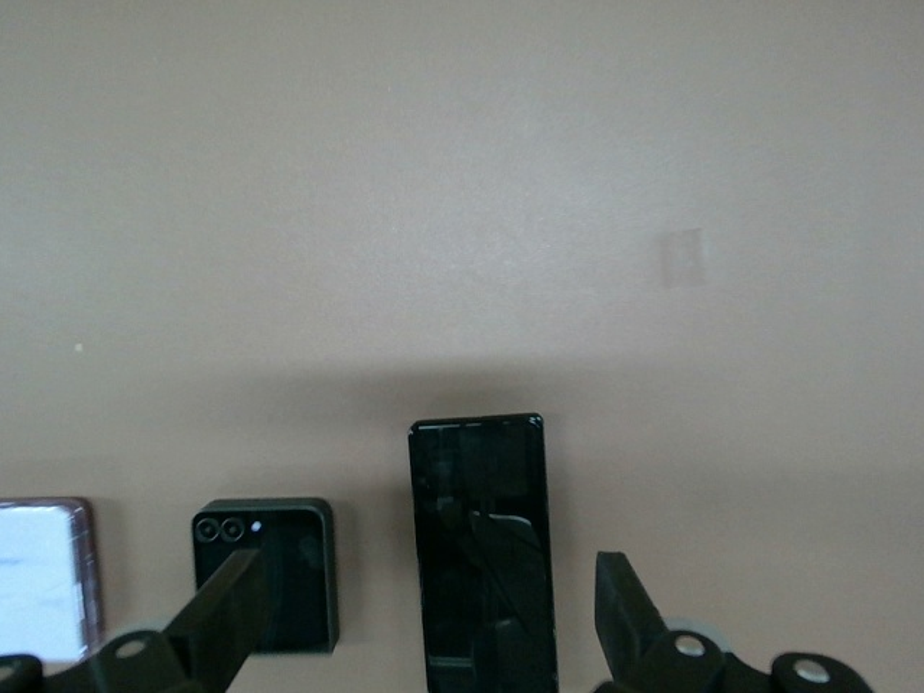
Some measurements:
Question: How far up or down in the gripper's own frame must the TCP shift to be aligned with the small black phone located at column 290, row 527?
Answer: down: 0.042 m

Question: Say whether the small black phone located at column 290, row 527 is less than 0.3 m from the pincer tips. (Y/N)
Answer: Y

